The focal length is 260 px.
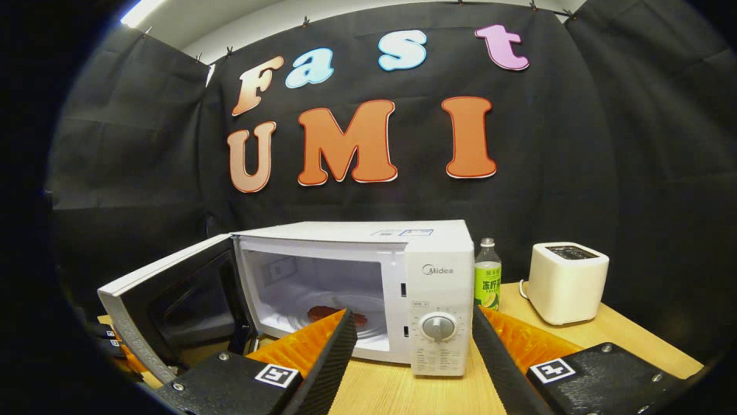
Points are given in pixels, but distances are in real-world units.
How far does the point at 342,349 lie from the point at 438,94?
0.783m

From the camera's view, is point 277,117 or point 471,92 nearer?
point 471,92

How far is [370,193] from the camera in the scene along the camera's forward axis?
0.765 metres

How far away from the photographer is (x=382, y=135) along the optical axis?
73.6 cm

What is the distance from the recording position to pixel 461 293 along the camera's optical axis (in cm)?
25.0

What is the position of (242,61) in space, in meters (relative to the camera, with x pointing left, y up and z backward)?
(0.730, 0.859, -0.966)

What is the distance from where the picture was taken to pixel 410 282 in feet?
0.887

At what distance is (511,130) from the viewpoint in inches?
24.36

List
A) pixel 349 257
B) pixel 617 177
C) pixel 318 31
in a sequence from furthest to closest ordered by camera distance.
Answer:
pixel 318 31 > pixel 617 177 > pixel 349 257

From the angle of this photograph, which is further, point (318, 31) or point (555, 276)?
point (318, 31)

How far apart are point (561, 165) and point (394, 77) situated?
25.00 inches

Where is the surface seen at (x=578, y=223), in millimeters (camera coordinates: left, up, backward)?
(-637, -63, -550)

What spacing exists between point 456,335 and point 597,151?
0.771 meters

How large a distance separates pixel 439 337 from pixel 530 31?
113.7 centimetres

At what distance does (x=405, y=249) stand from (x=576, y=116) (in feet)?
2.542

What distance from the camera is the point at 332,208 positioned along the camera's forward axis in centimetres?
80.7

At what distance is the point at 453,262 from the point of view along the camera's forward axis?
0.253 m

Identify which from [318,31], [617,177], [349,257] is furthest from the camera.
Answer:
[318,31]

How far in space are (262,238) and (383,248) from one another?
0.683ft

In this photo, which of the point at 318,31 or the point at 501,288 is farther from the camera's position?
the point at 318,31

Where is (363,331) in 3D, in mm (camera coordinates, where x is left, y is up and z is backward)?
(19, -254, -397)

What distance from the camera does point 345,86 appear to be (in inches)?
30.52

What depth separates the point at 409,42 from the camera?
0.703m
